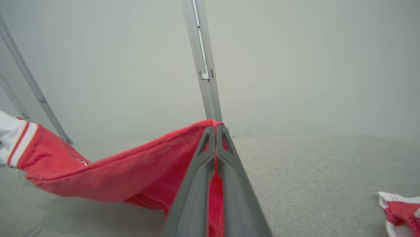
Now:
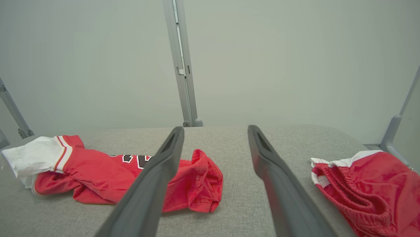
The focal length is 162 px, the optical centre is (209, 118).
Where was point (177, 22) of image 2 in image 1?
[198, 25]
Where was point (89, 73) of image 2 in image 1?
[115, 83]
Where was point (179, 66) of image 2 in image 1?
[202, 71]
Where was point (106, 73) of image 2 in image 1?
[130, 83]
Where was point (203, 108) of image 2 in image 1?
[228, 114]
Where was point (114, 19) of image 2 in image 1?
[135, 28]
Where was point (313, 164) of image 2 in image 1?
[384, 203]
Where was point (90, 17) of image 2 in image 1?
[113, 28]
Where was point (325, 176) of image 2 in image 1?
[407, 228]
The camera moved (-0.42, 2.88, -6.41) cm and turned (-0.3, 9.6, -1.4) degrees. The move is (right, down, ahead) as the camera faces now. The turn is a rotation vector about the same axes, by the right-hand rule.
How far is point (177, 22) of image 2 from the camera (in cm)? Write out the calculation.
Same point in image 1: (198, 25)
Lens distortion: small
With the camera's turn undone = (198, 25) rotated by (0.3, -9.6, 1.4) degrees = (172, 21)
Parallax in x = 172 - 177 = -5 px, too small to triangulate
Depth ~ 64.3 cm
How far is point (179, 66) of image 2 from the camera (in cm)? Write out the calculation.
Same point in image 1: (202, 71)
Lens distortion: small
With the camera's turn undone = (202, 71) rotated by (0.3, -9.6, 1.4) degrees = (176, 69)
Parallax in x = 176 - 179 = -3 px, too small to triangulate
Depth ~ 71.5 cm
